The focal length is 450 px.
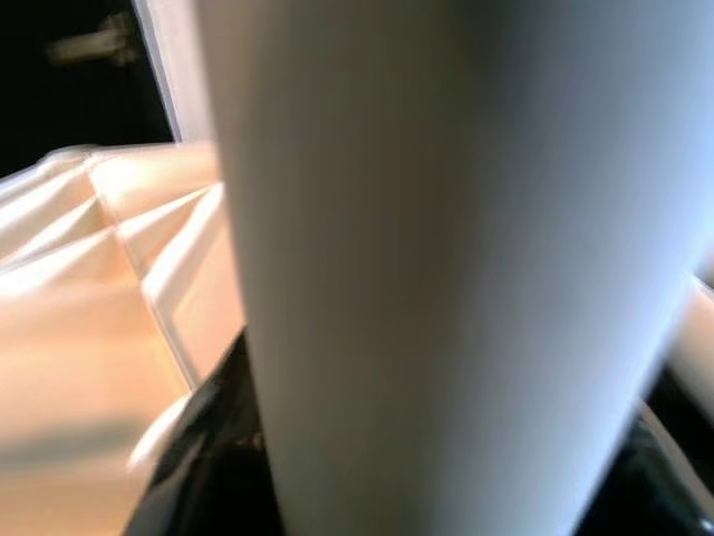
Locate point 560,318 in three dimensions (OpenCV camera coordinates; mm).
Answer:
(24, 7, 53)

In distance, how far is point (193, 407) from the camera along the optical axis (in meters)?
0.07

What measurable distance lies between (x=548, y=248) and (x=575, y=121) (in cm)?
1.3

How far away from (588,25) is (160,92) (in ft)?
2.21

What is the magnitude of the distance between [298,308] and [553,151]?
0.113ft

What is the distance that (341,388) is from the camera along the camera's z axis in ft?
0.19

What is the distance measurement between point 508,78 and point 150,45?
670 mm

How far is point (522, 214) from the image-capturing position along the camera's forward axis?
0.156 feet

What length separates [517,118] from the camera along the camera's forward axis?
0.04 metres

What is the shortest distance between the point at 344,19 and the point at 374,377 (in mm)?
40

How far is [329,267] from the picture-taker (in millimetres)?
53

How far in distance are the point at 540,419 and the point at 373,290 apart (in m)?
0.03

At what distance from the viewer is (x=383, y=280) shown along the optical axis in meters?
0.05

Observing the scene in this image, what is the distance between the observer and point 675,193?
0.160ft

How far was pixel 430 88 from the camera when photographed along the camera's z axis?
43 millimetres

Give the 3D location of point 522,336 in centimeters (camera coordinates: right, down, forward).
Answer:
(1.9, 0.9, 5.3)

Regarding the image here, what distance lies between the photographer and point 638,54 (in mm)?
42

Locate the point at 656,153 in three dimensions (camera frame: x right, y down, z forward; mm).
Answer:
(30, -11, 46)
